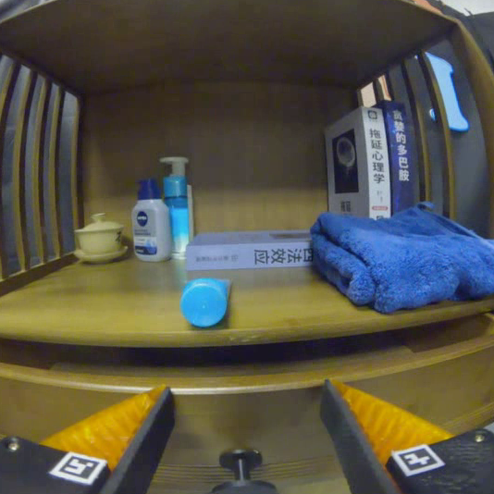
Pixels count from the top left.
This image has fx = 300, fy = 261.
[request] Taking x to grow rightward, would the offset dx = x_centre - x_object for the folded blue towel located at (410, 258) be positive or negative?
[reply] negative
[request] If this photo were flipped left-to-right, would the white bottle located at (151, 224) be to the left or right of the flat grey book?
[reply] right
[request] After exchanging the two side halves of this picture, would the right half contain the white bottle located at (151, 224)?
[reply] yes
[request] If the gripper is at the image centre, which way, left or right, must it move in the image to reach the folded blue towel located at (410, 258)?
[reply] right
